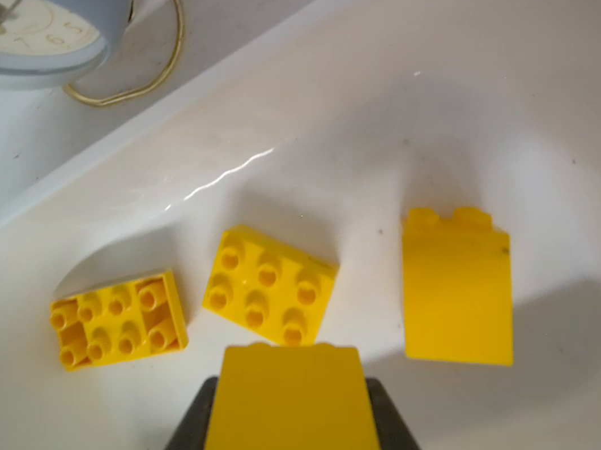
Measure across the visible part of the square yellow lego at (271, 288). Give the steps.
Real size ≈ 4.6 cm
Edges: (214, 263), (323, 312)
Apparent size = √((323 - 214)² + (312 - 263)²) = 120 px
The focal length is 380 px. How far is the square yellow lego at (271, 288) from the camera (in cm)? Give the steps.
Distance from the camera = focal length × real size / apparent size = 380 × 4.6 / 120 = 14.6 cm
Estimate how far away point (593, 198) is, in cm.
12.9
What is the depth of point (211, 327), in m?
0.177
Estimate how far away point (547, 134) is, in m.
0.132
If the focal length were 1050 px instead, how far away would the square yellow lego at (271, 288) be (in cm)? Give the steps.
Distance from the camera = focal length × real size / apparent size = 1050 × 4.6 / 120 = 40.2 cm
